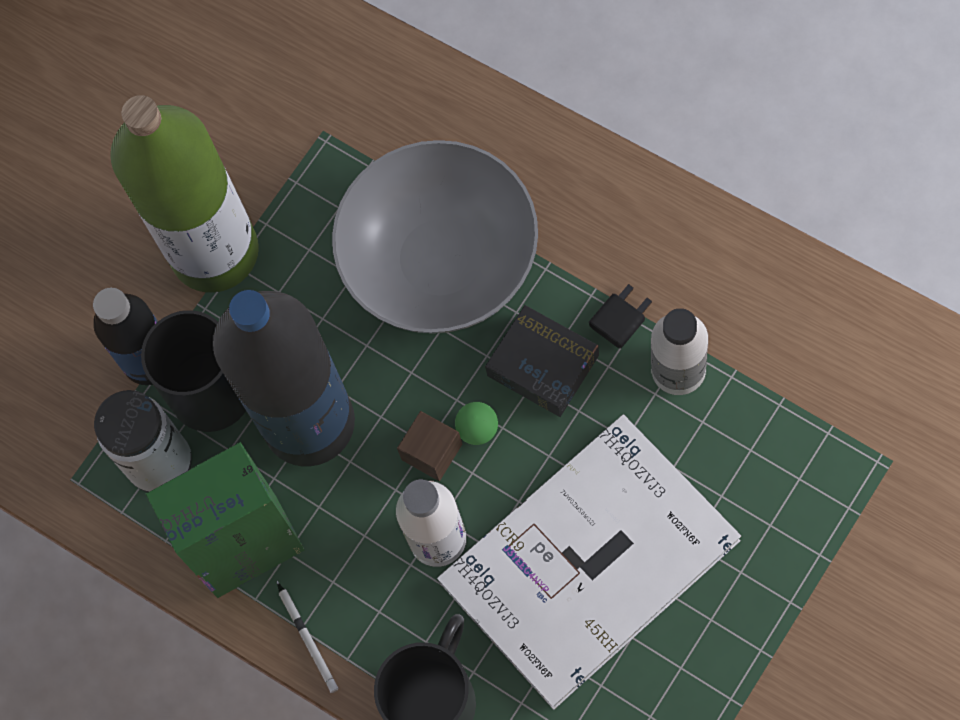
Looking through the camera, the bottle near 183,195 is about 5.9 feet away.
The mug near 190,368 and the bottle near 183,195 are 0.8 feet apart.
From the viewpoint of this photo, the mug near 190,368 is 6.5 feet away.
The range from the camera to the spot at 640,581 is 6.1 feet.
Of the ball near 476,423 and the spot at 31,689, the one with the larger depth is the spot at 31,689.
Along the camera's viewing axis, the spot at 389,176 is 6.6 feet out.
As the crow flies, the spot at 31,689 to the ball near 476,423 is 3.3 feet.
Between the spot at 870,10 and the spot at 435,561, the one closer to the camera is the spot at 435,561.
